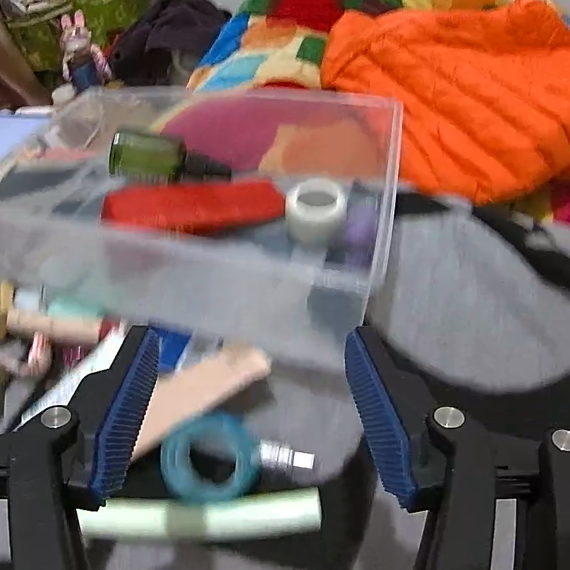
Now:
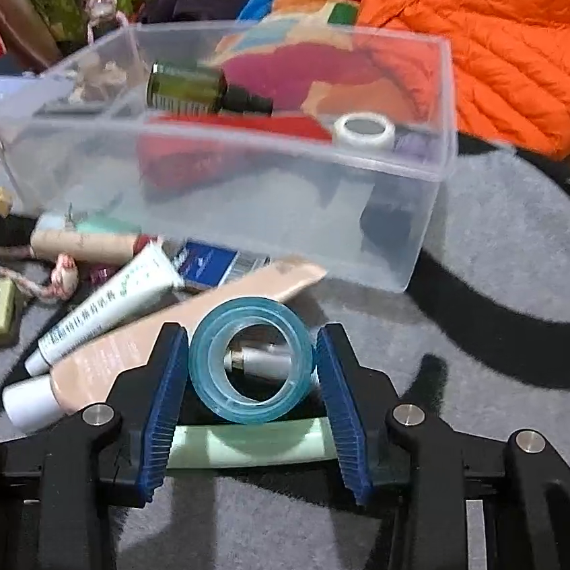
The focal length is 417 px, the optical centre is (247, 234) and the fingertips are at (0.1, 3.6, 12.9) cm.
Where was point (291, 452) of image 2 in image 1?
[254, 525]
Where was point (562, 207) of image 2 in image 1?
[515, 270]
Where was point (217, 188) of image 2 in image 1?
[174, 268]
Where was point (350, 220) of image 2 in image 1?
[298, 302]
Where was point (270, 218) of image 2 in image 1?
[223, 299]
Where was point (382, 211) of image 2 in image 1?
[326, 294]
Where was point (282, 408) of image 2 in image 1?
[238, 489]
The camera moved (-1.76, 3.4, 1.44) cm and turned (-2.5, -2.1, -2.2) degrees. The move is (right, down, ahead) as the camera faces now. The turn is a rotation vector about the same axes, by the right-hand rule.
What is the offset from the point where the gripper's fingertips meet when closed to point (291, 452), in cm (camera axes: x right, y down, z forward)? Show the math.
In image 1: (254, 525)
Lens distortion: too large to triangulate
Depth by eye ≈ 12.4 cm
Right of the camera ≈ 1.4 cm
Down from the camera ≈ 7.2 cm
From the fingertips = (right, down, depth) - fingertips = (1.4, 7.2, 12.4) - (0.1, 3.6, 12.9) = (1.3, 3.6, -0.5) cm
Between the fingers? no
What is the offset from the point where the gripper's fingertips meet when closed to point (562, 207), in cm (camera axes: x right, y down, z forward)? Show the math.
In image 1: (515, 270)
Lens distortion: too large to triangulate
Depth by eye ≈ 18.8 cm
Right of the camera ≈ 18.1 cm
Down from the camera ≈ -1.5 cm
From the fingertips = (right, down, depth) - fingertips = (18.1, -1.5, 18.8) - (0.1, 3.6, 12.9) = (18.0, -5.1, 5.9) cm
Between the fingers? no
